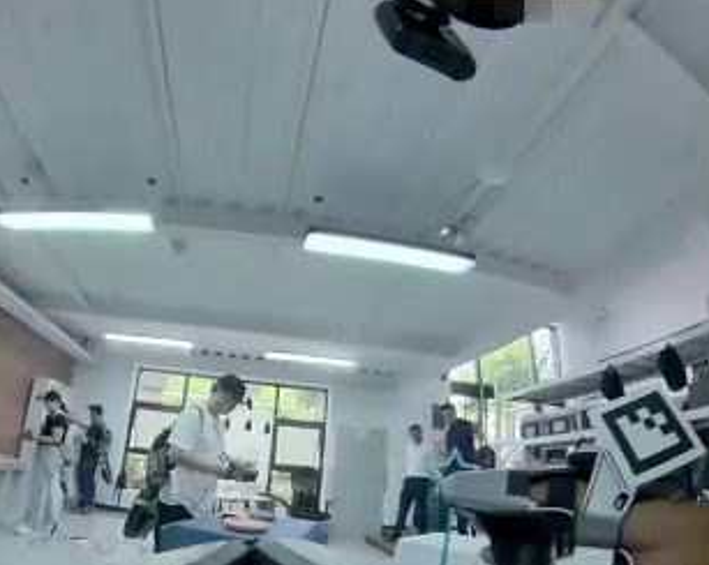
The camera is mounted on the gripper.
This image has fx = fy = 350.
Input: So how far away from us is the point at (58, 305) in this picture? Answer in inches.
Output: 134.2 in
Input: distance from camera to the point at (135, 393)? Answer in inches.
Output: 183.9 in
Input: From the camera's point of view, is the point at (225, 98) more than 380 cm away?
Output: no
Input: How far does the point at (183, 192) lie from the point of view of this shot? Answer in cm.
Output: 237.3 cm
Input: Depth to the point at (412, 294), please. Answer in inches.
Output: 150.7 in
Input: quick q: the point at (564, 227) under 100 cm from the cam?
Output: no
